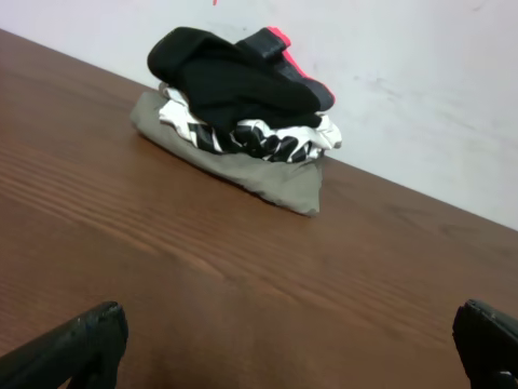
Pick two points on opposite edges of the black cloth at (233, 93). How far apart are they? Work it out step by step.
Real size ≈ 18.7 cm
Endpoints: (159, 43), (282, 127)
Apparent size = √((282 − 159)² + (127 − 43)²) = 149 px
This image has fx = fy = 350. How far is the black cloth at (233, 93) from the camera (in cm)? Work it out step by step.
Distance = focal length × real size / apparent size = 350 × 18.7 / 149 = 43.9 cm
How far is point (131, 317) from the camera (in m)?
0.257
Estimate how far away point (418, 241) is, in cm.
49.4
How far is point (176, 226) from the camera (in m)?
0.351
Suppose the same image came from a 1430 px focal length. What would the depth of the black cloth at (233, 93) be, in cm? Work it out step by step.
Distance = focal length × real size / apparent size = 1430 × 18.7 / 149 = 179.5 cm
